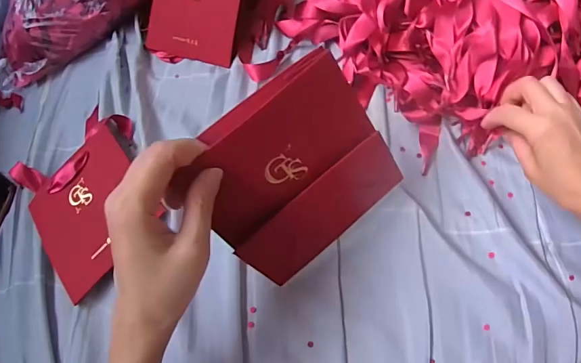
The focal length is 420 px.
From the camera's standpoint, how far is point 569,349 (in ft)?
0.854

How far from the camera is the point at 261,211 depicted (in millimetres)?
297

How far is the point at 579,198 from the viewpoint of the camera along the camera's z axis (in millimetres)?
256

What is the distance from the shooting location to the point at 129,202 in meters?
0.220

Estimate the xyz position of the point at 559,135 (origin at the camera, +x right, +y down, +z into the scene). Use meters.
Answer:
(0.197, -0.032, 0.262)

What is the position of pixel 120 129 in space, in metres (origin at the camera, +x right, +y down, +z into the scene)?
(-0.210, -0.053, 0.475)

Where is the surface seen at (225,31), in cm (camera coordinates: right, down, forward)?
(-8.5, -17.0, 46.9)

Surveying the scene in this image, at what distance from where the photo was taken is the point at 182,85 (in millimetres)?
484

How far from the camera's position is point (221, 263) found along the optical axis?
366 millimetres

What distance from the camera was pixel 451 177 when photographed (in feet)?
1.169

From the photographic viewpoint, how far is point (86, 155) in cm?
42.4

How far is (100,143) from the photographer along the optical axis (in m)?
0.430
